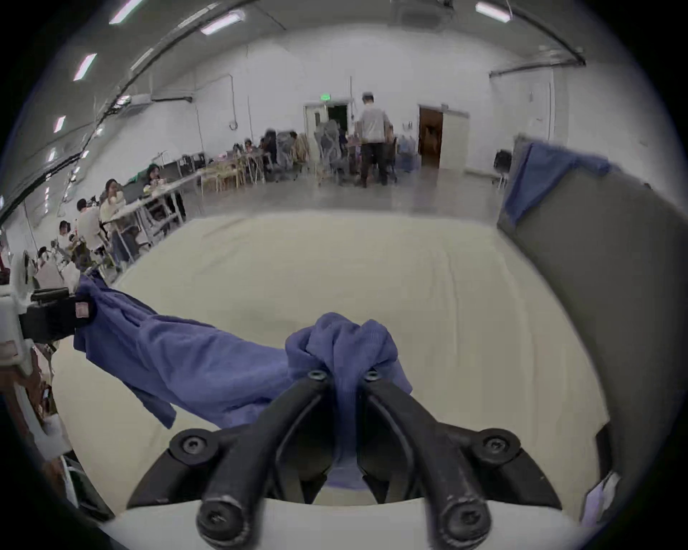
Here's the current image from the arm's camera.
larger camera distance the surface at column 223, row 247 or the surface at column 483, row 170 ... the surface at column 483, row 170
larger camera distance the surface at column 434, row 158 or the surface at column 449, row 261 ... the surface at column 434, row 158
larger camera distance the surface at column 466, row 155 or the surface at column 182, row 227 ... the surface at column 466, row 155
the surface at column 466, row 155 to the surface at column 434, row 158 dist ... 1.14m
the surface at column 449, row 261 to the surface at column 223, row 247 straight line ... 0.90m
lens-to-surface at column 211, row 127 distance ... 5.27m
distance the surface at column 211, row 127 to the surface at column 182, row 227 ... 7.80m
